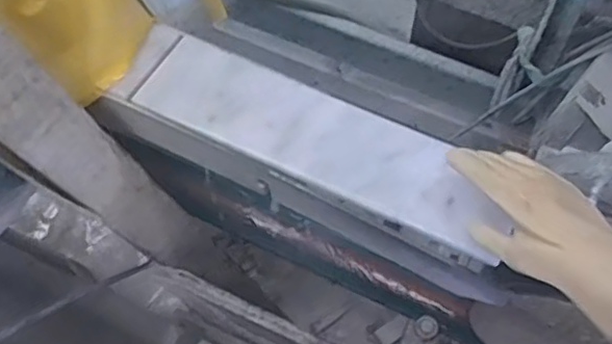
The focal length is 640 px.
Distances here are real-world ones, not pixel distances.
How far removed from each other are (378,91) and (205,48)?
3.387ft

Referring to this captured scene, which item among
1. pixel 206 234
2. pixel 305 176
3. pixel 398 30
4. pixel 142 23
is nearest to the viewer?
pixel 305 176

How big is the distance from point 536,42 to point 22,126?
0.812 metres

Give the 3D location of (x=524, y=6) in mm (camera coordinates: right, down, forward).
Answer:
(414, -314, 1175)

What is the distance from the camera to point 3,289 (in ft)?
4.270

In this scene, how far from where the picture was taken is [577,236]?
478 millimetres

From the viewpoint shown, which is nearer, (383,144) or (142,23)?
(383,144)

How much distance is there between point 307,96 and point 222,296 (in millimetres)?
259

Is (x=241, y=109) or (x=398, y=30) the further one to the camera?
(x=398, y=30)

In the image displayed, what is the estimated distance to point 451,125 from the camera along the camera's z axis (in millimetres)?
1625

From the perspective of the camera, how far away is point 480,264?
0.587 metres

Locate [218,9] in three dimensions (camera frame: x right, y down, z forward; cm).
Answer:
(-11.0, -20.7, 81.5)

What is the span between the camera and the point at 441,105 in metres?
1.574

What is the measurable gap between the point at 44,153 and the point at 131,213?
0.153 m

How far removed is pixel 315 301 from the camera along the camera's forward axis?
136.3cm

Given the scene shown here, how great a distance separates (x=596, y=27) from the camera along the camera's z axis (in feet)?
3.276

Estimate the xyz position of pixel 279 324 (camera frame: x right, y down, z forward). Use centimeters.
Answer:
(-2.8, 17.2, 72.5)

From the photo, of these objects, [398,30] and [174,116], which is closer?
[174,116]

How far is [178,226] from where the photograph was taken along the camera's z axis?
2.703ft

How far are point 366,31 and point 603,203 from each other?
0.939 meters

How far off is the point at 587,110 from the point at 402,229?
0.508 m

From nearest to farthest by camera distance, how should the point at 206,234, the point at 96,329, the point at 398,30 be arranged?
the point at 206,234 < the point at 96,329 < the point at 398,30

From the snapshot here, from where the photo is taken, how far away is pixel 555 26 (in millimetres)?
1015
